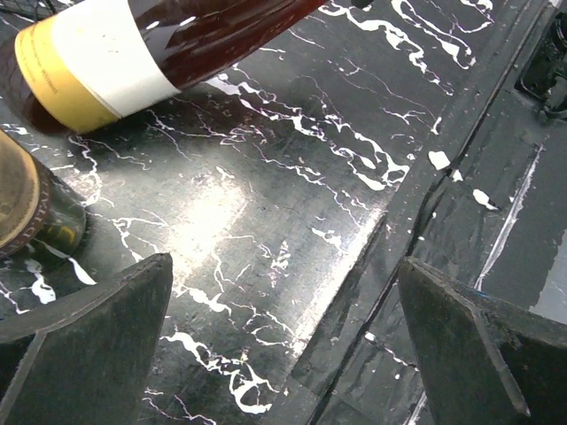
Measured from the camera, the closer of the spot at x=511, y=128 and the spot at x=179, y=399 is the spot at x=179, y=399.
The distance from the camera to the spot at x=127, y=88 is ten inches.
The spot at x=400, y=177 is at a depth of fourteen inches.
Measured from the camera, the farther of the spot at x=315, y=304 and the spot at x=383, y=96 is the spot at x=383, y=96.
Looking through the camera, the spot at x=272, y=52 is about fourteen inches away.
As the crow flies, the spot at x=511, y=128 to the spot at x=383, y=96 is five inches.
